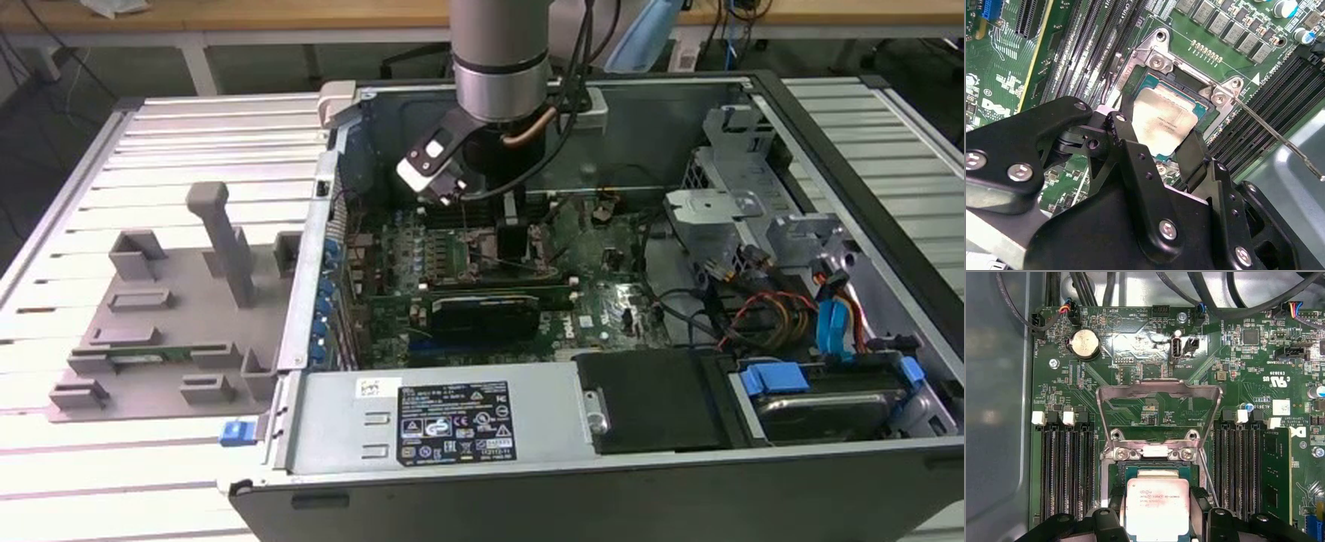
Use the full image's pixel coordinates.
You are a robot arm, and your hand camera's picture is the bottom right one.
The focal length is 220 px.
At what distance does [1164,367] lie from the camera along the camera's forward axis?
16.5 cm

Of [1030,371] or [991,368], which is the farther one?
[1030,371]

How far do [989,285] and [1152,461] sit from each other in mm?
143

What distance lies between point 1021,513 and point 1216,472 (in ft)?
0.460

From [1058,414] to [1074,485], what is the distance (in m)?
0.053

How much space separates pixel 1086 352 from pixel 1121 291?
0.212ft

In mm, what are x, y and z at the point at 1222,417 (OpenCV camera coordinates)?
(52, 5, 147)

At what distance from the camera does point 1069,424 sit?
5.81 inches

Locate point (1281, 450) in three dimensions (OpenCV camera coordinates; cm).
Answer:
(8.5, 2.5, 13.6)

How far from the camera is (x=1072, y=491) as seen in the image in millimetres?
159

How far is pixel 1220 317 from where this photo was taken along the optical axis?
0.152 meters

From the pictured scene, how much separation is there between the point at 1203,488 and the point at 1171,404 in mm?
62

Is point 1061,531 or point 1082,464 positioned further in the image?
point 1082,464

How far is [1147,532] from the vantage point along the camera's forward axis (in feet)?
0.491

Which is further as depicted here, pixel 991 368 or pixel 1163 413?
pixel 1163 413

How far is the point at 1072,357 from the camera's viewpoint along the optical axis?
16.5 centimetres

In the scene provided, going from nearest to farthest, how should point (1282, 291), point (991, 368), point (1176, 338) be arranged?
point (991, 368)
point (1176, 338)
point (1282, 291)

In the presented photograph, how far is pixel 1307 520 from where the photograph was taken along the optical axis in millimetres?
160

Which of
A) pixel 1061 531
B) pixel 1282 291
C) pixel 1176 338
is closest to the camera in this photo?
pixel 1061 531

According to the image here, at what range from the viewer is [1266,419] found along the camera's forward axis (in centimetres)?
16.4

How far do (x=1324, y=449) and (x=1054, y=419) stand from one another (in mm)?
194

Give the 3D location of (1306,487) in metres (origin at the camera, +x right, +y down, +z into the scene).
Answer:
(0.119, 0.057, 0.162)

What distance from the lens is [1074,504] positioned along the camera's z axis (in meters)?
0.159
